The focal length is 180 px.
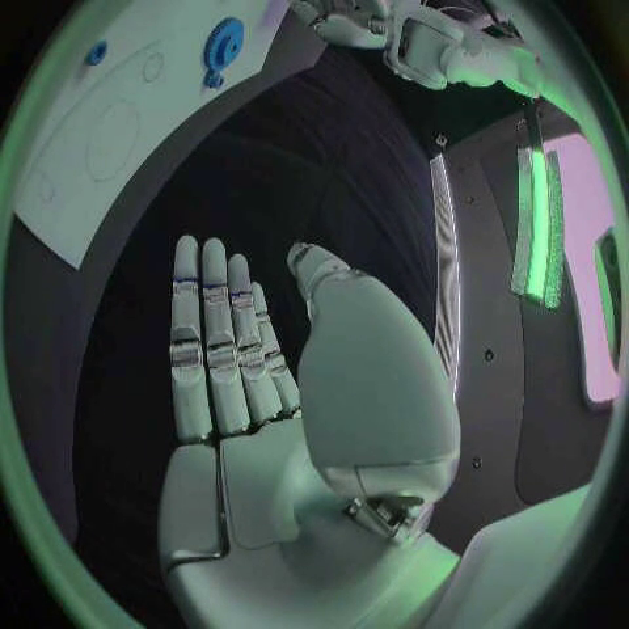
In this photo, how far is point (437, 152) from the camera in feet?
6.27

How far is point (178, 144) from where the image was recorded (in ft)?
0.53

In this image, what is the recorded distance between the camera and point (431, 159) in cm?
203.6
